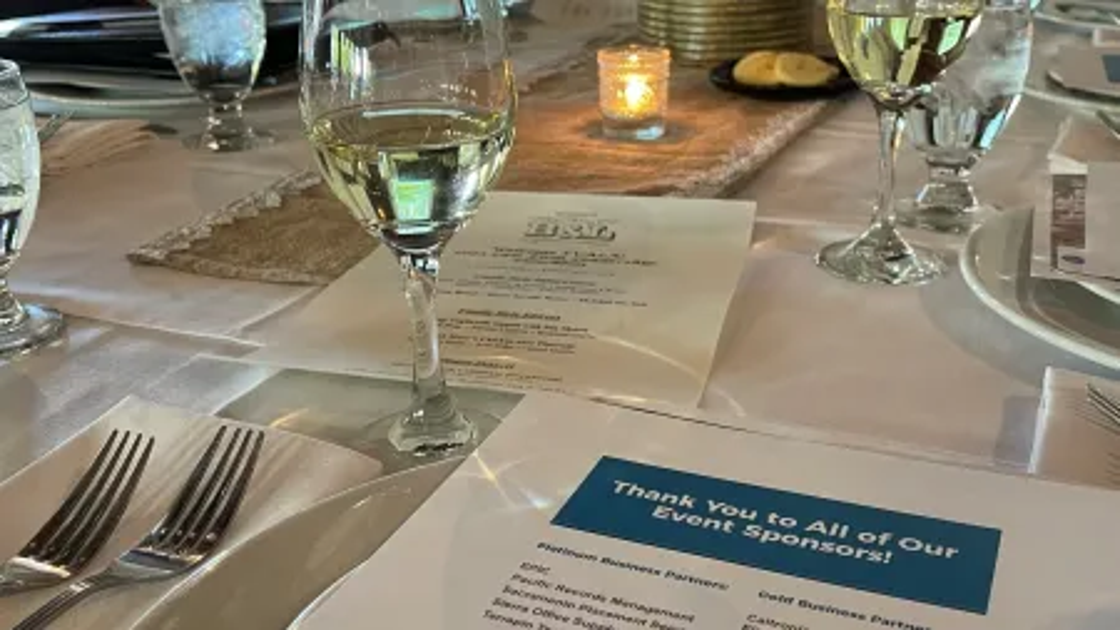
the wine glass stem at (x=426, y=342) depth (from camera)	82.2 cm
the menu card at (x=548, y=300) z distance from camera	92.4 cm
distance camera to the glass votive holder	123.2 cm
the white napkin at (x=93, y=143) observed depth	118.8 cm
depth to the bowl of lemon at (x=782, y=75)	128.1 cm
